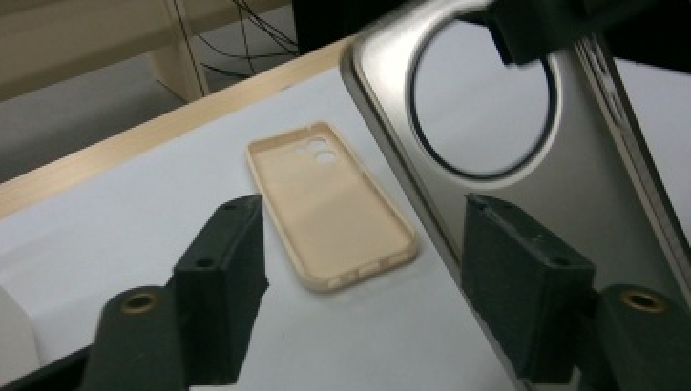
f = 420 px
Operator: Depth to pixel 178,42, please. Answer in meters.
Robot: about 1.568 meters
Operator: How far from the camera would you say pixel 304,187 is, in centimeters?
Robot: about 32.5 centimeters
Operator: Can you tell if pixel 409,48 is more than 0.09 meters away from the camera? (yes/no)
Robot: yes
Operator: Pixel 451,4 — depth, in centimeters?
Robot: about 13.1 centimeters
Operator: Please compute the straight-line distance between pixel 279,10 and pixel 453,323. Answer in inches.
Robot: about 78.7 inches
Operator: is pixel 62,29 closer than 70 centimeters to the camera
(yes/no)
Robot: no
